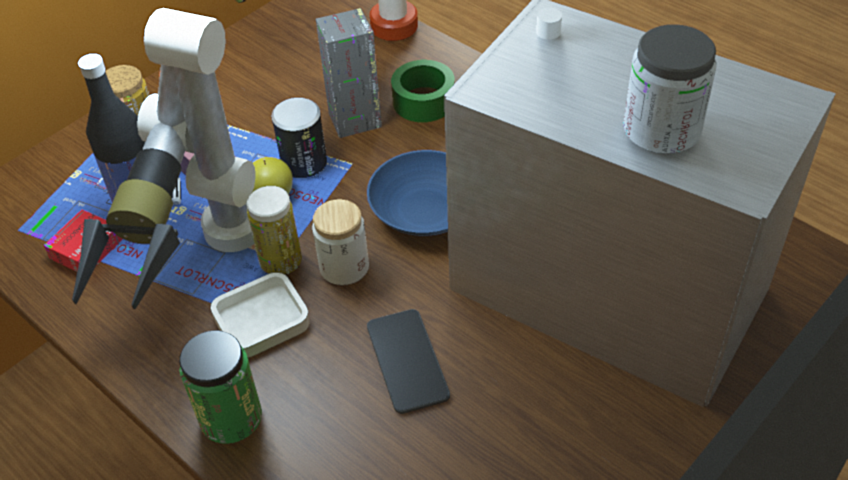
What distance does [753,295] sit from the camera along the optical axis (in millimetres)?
1268

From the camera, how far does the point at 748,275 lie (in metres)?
1.12

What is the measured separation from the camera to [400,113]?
170.4cm

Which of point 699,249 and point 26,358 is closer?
point 699,249

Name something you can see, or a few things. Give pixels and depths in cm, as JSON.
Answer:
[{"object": "tray", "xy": [261, 313], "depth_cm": 143.5}]

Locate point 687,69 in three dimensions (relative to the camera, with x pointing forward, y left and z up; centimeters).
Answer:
(103.1, -26.6, 17.2)

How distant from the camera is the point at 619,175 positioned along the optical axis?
111.9 cm

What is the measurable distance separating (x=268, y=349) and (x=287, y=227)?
17.0cm

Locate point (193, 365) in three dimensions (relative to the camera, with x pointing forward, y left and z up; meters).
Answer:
(1.212, 0.273, -0.149)

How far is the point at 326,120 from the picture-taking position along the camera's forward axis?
67.25 inches

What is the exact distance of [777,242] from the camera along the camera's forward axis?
50.03 inches

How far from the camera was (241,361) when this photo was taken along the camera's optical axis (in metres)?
1.22

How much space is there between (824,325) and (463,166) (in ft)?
1.77

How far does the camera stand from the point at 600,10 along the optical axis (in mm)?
2941

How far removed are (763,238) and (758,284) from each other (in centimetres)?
18.2

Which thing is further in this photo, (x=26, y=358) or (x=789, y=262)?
(x=26, y=358)

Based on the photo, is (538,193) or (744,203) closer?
(744,203)

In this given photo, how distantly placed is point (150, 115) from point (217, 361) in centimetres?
38.3
